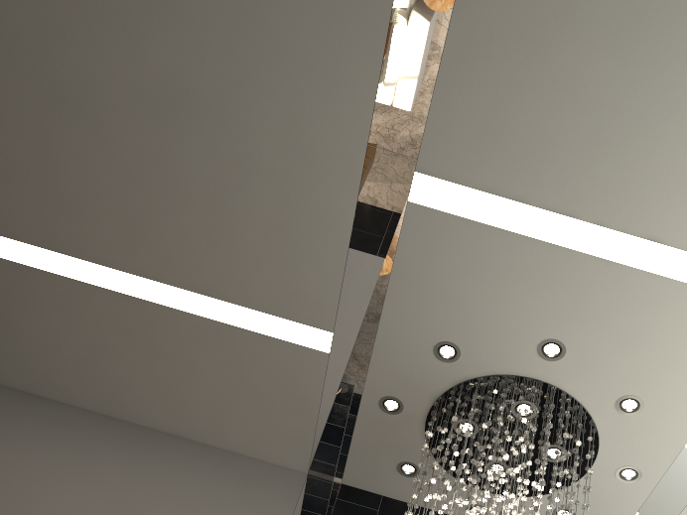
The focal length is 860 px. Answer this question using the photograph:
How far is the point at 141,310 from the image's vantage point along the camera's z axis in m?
6.47

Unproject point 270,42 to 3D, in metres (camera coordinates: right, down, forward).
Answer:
(-0.38, -1.10, 5.07)

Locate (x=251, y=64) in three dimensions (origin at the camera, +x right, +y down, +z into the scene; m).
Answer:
(-0.49, -1.01, 5.17)

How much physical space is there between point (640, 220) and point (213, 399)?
3520mm

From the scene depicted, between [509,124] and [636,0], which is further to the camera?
[509,124]

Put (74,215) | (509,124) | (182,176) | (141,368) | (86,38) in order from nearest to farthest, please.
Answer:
(509,124)
(86,38)
(182,176)
(74,215)
(141,368)

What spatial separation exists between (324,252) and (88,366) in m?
2.44

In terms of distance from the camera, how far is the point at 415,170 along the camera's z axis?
5258mm

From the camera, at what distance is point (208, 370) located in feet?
21.9

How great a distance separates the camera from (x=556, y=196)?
5.12m

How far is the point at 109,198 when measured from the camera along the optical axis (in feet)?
19.5

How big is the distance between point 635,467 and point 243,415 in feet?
10.1

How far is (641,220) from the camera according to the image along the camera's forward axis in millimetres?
5057

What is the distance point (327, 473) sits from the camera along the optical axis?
704 cm

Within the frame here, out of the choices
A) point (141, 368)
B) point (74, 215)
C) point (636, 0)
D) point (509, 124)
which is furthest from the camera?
point (141, 368)

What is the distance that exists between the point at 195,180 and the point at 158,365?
1754mm

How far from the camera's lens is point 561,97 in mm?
4806

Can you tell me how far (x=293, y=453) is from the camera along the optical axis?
275 inches

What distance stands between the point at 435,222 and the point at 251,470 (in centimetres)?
287

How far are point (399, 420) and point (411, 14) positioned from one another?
9.55ft

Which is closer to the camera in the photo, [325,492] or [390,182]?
[390,182]

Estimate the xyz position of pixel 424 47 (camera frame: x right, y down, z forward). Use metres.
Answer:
(0.42, -1.04, 4.86)

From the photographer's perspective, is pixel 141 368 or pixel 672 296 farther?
pixel 141 368
